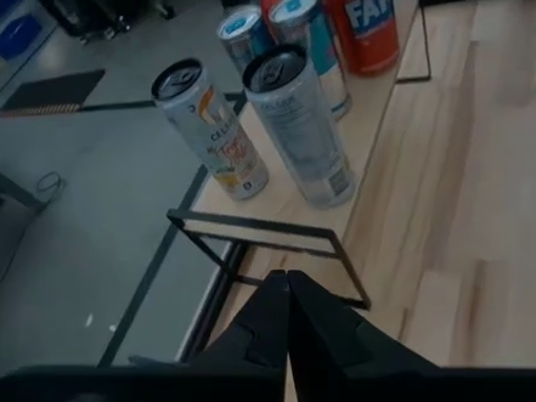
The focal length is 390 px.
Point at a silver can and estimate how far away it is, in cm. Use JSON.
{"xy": [190, 98], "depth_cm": 34.3}
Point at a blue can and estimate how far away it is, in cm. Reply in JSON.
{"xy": [243, 34], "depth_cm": 40.0}
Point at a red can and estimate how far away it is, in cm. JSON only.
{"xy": [376, 22], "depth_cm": 42.0}
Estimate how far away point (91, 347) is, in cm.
173.6
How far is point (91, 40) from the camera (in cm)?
388.6
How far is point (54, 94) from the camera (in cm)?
352.9
